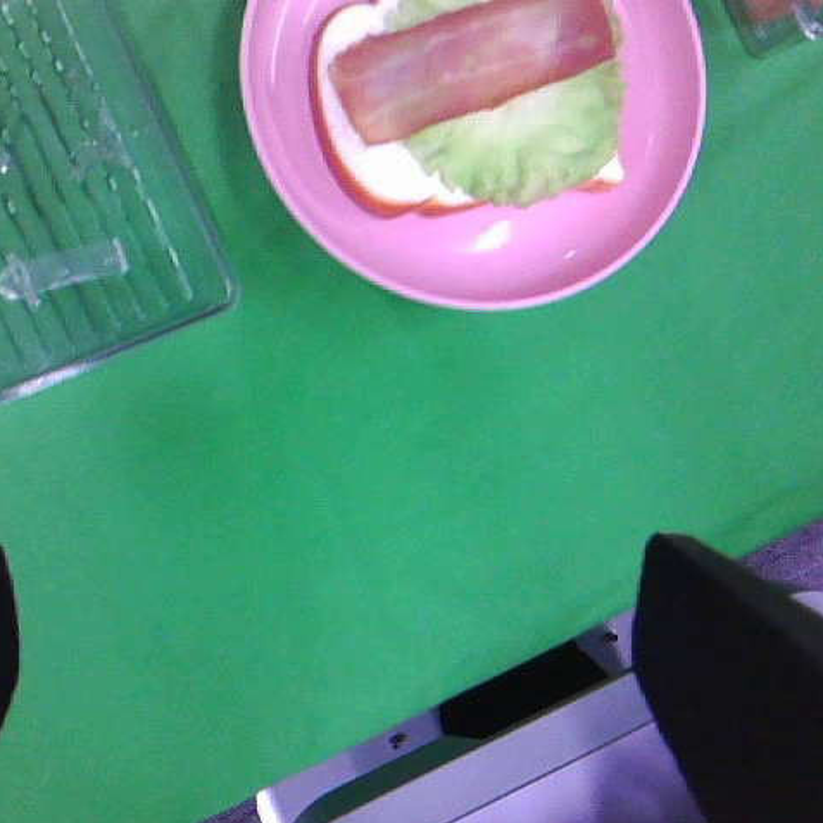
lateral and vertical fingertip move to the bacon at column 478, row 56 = 7.2cm right, then 7.0cm up
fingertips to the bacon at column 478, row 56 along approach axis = 29.8cm
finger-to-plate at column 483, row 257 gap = 29.9cm
